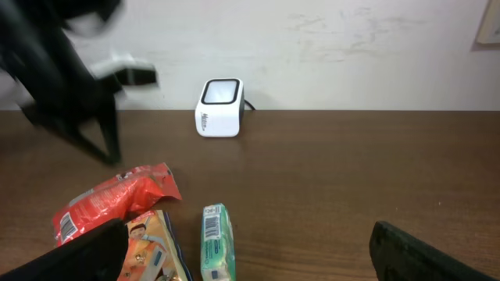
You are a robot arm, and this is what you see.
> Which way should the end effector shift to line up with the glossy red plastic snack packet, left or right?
I'd say left.
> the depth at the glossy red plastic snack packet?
Roughly 12.5 inches from the viewpoint.
